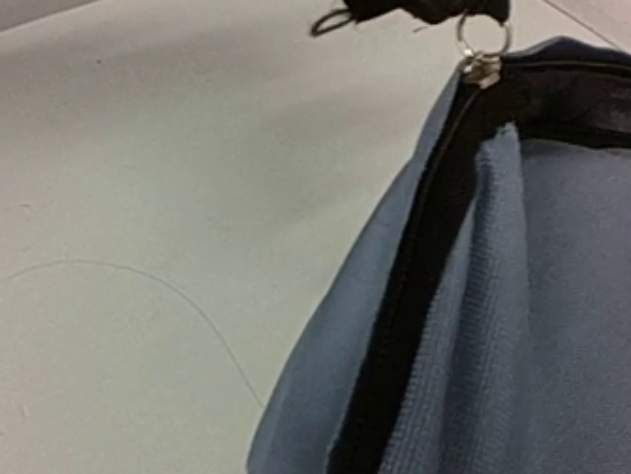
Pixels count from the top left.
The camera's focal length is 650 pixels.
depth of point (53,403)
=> Estimated at 23.8 centimeters.
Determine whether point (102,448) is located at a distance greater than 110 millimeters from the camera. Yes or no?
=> yes
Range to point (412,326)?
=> About 9.2 centimeters from the camera.
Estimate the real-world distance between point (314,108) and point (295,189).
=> They're about 7.7 centimeters apart.
